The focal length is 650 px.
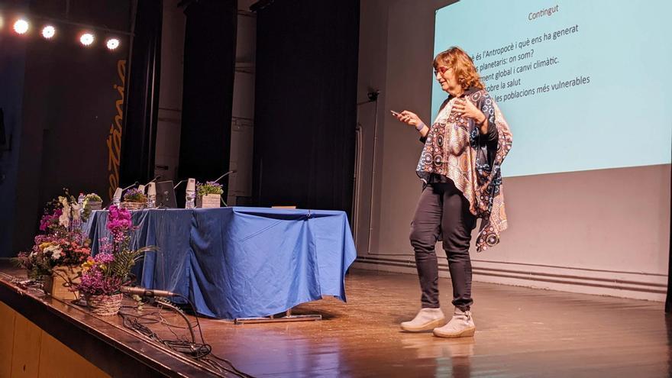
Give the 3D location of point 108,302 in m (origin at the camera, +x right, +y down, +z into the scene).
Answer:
(-1.04, 0.52, 2.97)

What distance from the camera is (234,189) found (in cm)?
880

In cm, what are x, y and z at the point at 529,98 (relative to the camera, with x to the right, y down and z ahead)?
(146, -68, 489)

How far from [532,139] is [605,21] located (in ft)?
3.37

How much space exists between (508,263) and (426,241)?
350 centimetres

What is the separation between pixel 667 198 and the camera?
182 inches

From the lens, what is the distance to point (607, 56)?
4418mm

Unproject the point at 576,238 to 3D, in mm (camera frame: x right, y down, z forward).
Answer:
(1963, 404, 5281)

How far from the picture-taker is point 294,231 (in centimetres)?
303

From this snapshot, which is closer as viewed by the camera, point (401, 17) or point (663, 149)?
point (663, 149)

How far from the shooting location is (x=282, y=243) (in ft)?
9.81

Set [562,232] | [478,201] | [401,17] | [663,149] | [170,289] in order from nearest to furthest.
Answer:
[478,201], [170,289], [663,149], [562,232], [401,17]

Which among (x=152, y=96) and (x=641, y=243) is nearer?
(x=641, y=243)

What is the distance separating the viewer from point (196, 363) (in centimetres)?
187

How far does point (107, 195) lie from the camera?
26.3 feet

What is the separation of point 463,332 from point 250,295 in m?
0.95

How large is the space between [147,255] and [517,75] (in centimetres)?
295

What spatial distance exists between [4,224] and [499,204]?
6483mm

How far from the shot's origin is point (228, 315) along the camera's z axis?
294 cm

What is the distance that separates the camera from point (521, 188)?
5918 mm

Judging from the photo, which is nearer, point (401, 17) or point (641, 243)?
point (641, 243)

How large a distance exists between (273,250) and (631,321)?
205 cm

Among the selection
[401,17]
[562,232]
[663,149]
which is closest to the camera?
[663,149]
